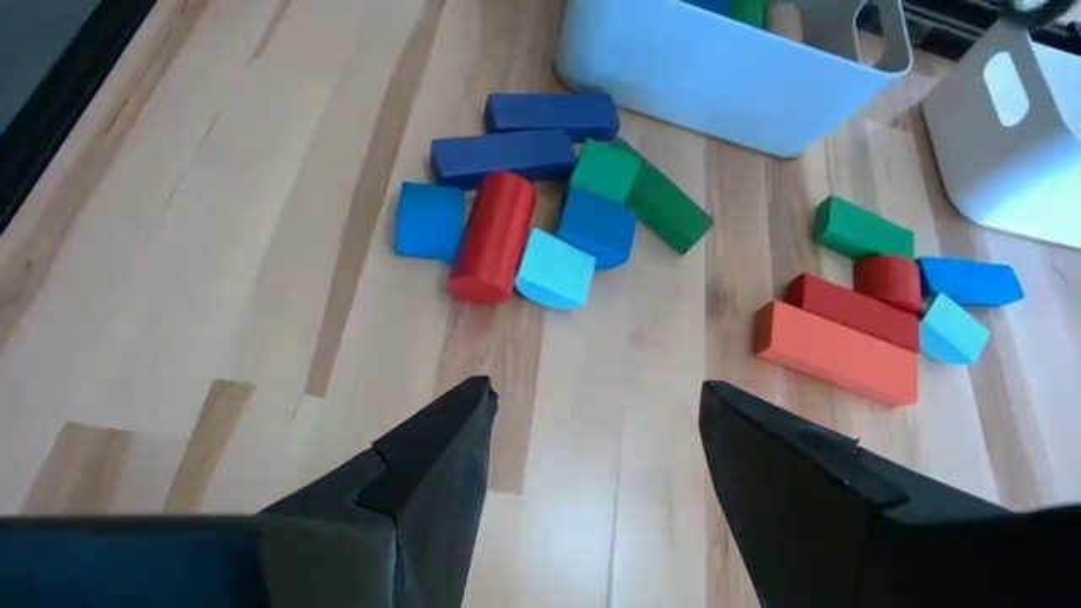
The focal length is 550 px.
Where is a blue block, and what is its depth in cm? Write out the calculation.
Location: (580, 112)
Edges: (485, 117), (617, 117)
Apparent size = 617 − 485 = 132 px
True size ≈ 7.8 cm
Depth = focal length × true size ÷ apparent size = 550 × 7.8 ÷ 132 = 32.5 cm
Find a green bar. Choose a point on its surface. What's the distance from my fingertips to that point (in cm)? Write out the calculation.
Where the fingertips would meet: at (600, 400), depth ≈ 10.9 cm
Green bar: at (857, 233), depth ≈ 34.0 cm
Ahead = object depth − fingertip depth = 34.0 − 10.9 = 23.1 cm
Right of the fingertips ≈ 18.3 cm
Down from the fingertips ≈ -6.4 cm
Distance = √(ahead² + right² + down²) = √(23.1² + 18.3² + (-6.4)²) = 30.2 cm
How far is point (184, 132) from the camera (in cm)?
26.8
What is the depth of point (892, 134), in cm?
42.2
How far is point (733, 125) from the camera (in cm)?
35.0
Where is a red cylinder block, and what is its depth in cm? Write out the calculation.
Location: (500, 218)
Edges: (477, 301), (511, 172)
Apparent size = √((511 − 477)² + (301 − 172)²) = 133 px
True size ≈ 6.6 cm
Depth = focal length × true size ÷ apparent size = 550 × 6.6 ÷ 133 = 27.3 cm
